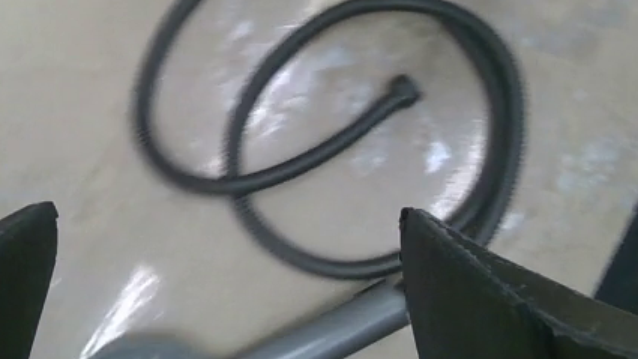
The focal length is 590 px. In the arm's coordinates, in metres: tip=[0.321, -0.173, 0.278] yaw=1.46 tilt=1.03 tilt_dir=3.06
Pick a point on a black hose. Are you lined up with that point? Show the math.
Black hose: pixel (479, 214)
Spot straight below the gripper: (255, 226)
Offset right in the picture ~ 0.155 m
Offset up in the picture ~ 0.008 m
Picture right, in the arm's axes = (cos(yaw), sin(yaw)) = (cos(1.46), sin(1.46)) = (0.111, 0.994)
Picture up, in the arm's axes = (-sin(yaw), cos(yaw)) = (-0.994, 0.111)
Move = offset right * picture right + offset up * picture up = 0.155 * (0.111, 0.994) + 0.008 * (-0.994, 0.111) = (0.009, 0.155) m
New position = tip + move = (0.321, -0.173) + (0.009, 0.155) = (0.330, -0.018) m
Length of the move = sqrt(0.009**2 + 0.155**2) = 0.155 m
Lined up (within 0.02 m)? 0.155 >= 0.02, so no
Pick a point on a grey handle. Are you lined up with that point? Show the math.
Grey handle: pixel (356, 325)
Spot straight below the gripper: (255, 226)
Offset right in the picture ~ 0.066 m
Offset up in the picture ~ -0.063 m
Picture right, in the arm's axes = (cos(yaw), sin(yaw)) = (cos(1.46), sin(1.46)) = (0.111, 0.994)
Picture up, in the arm's axes = (-sin(yaw), cos(yaw)) = (-0.994, 0.111)
Move = offset right * picture right + offset up * picture up = 0.066 * (0.111, 0.994) + (-0.063) * (-0.994, 0.111) = (0.070, 0.059) m
New position = tip + move = (0.321, -0.173) + (0.070, 0.059) = (0.391, -0.114) m
Length of the move = sqrt(0.070**2 + 0.059**2) = 0.092 m
Lined up (within 0.02 m)? 0.092 >= 0.02, so no
